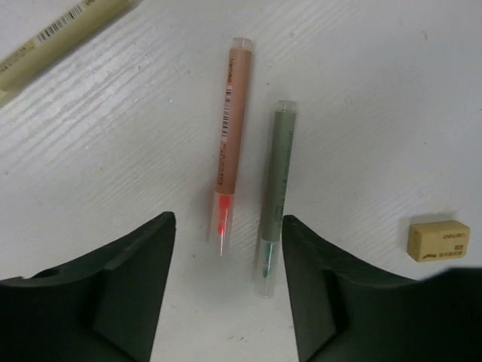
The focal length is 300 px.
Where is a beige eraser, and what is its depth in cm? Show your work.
Position in the image: (442, 240)
Edge pixels: (436, 223), (440, 259)
Size in pixels = √((440 - 436)² + (259 - 223)²) = 36 px
Real size ≈ 2.4 cm
Depth = focal length · real size / size in pixels = 300 · 2.4 / 36 = 20.0 cm
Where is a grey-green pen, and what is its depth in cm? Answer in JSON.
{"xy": [285, 115], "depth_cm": 16.3}
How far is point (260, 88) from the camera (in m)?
0.16
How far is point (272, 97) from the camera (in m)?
0.16
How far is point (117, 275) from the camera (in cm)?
8.2
